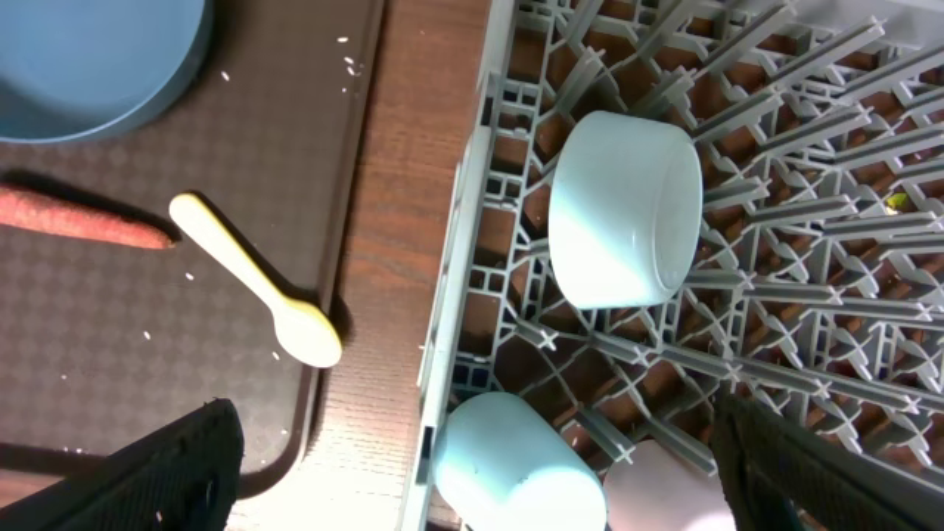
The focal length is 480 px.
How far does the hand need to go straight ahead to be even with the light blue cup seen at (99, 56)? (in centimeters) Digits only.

29.1

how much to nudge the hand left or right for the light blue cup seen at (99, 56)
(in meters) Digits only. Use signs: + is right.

-0.262

